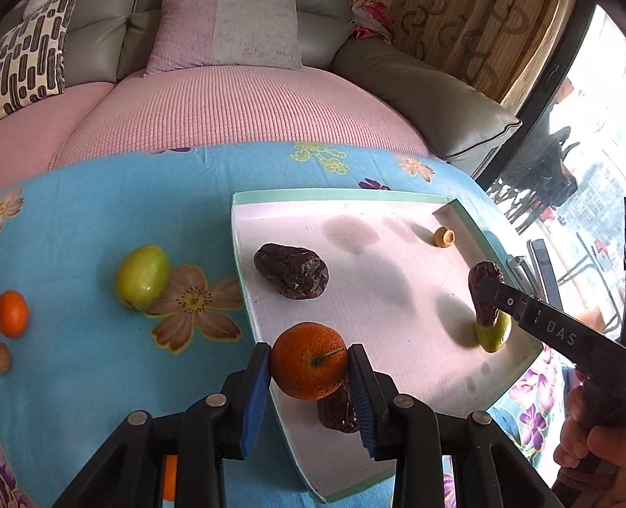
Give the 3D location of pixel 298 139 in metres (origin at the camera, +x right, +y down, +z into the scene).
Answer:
(-0.021, -0.179, 0.387)

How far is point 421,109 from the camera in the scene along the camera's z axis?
0.547 m

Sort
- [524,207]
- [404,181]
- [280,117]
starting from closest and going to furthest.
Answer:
[404,181] < [280,117] < [524,207]

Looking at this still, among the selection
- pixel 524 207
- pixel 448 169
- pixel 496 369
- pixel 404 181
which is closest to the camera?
pixel 496 369

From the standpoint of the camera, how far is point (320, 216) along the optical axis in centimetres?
26.3

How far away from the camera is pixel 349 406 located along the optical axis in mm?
130

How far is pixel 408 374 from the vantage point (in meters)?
0.185

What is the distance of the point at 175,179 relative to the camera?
0.248 meters

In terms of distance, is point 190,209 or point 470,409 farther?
point 190,209

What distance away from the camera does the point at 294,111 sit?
1.346ft

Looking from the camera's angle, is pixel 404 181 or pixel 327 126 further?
pixel 327 126

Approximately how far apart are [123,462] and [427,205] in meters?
0.360

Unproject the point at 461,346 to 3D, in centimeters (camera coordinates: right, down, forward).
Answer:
(14.3, 8.5, 21.5)

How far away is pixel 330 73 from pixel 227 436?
904 millimetres

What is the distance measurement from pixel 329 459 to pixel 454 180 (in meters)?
0.474

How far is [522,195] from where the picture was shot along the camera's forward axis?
3.441ft

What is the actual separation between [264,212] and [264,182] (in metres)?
0.054

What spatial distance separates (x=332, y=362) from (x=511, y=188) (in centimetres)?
143.3

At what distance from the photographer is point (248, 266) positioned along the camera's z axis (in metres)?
0.207

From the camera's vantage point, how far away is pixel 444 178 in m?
0.423

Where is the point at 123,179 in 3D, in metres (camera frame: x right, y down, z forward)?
(-0.203, -0.086, 0.228)

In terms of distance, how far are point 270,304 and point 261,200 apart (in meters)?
0.093

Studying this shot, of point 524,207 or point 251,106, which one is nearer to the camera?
point 251,106
